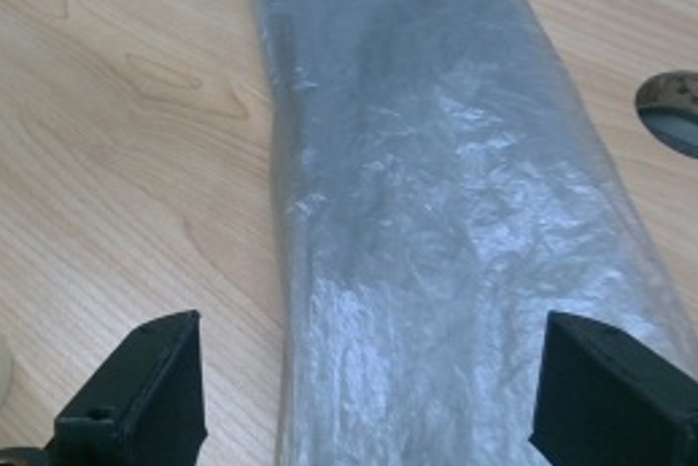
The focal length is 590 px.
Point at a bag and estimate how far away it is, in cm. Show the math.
Location: (454, 327)
Opposite edges: (290, 321), (683, 309)
Size in pixels = sqrt((683 - 290)**2 + (321 - 309)**2) = 393 px
True size ~ 11.7 cm
Depth = focal length * true size / size in pixels = 590 * 11.7 / 393 = 17.6 cm
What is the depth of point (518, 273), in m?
0.172
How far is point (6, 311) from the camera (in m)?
0.169
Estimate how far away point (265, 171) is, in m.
0.198
